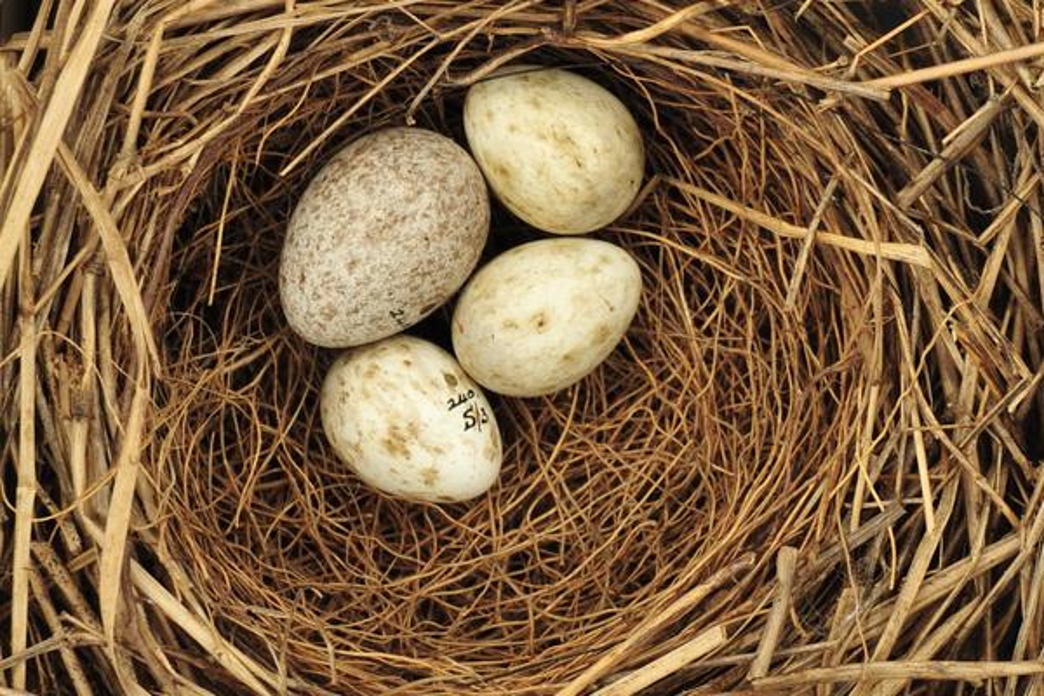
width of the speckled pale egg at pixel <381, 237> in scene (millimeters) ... 17
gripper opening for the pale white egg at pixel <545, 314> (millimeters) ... 14
